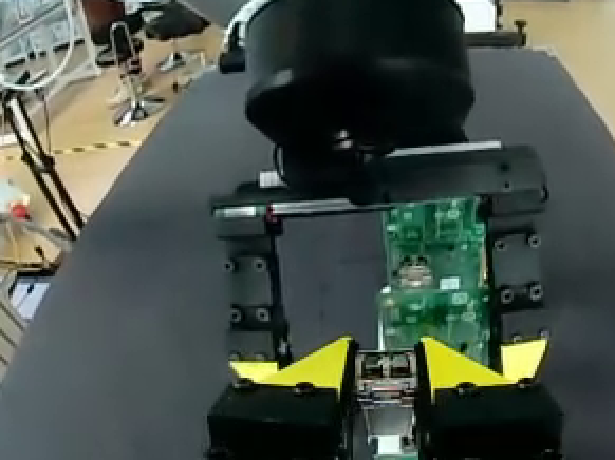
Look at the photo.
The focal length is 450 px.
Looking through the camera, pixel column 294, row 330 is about 37.4 cm away.
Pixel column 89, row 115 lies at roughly 282.5 cm from the camera.
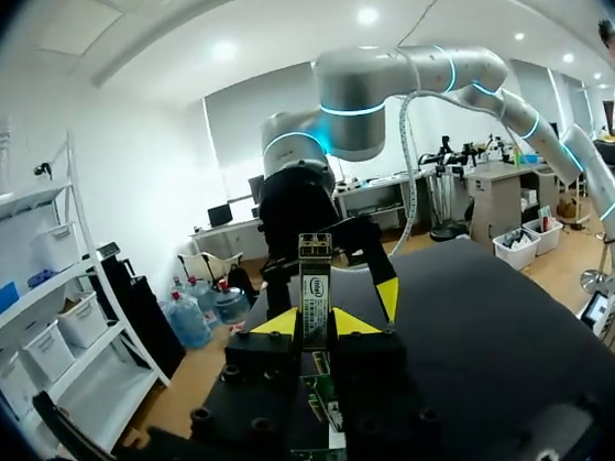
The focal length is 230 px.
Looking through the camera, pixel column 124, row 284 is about 121.3 cm away.
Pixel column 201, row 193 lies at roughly 304.8 cm from the camera.
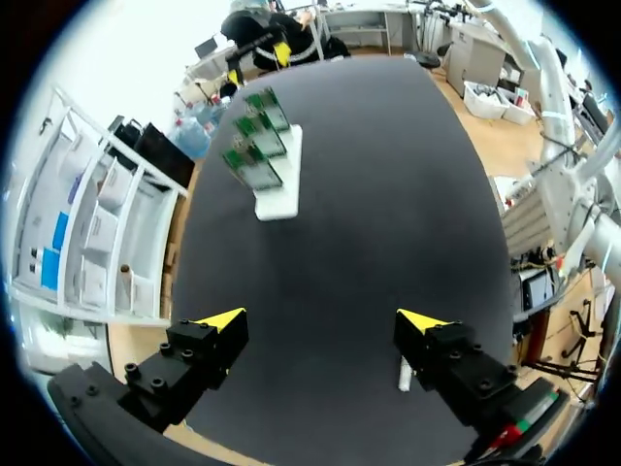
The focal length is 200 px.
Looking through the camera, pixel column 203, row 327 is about 6.8 cm away.
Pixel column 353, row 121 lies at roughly 40.4 cm from the camera.
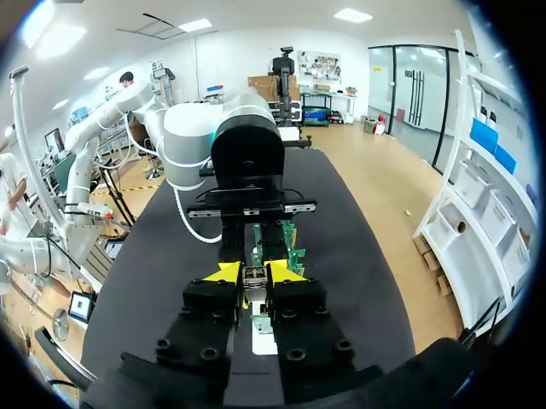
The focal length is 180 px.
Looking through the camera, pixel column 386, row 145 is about 262.8 cm away.
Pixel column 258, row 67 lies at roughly 293.7 cm from the camera.
